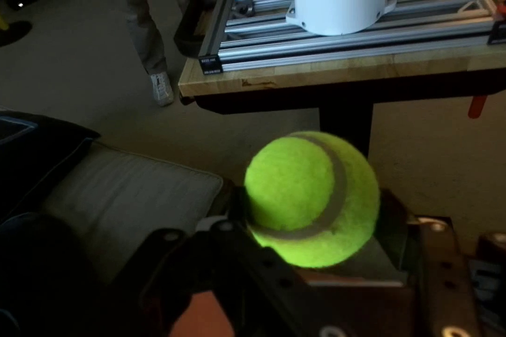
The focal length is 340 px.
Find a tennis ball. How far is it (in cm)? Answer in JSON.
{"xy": [309, 178], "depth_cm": 14.3}
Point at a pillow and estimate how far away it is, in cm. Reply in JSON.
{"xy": [11, 151], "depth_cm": 84.7}
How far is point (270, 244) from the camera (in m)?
0.149
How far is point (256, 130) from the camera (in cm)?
155.7
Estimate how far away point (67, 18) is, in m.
2.877
